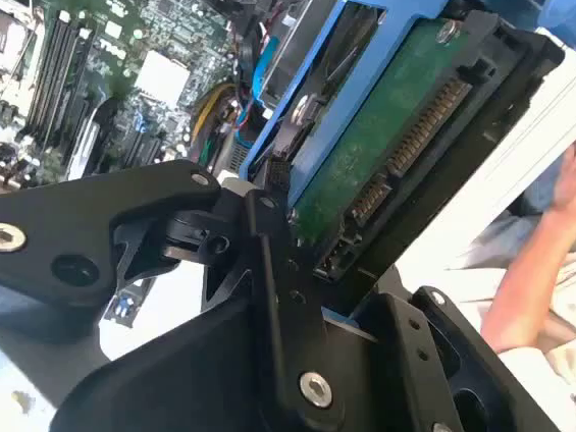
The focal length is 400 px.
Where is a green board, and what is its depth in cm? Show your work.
Location: (416, 66)
Edge pixels: (302, 238), (436, 41)
Span in the image = √((436 − 302)² + (238 − 41)²) = 238 px
True span ≈ 6.4 cm
Distance = focal length × true span / span in the image = 400 × 6.4 / 238 = 10.8 cm
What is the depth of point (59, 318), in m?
0.061
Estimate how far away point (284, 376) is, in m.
0.063
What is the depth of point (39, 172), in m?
0.464
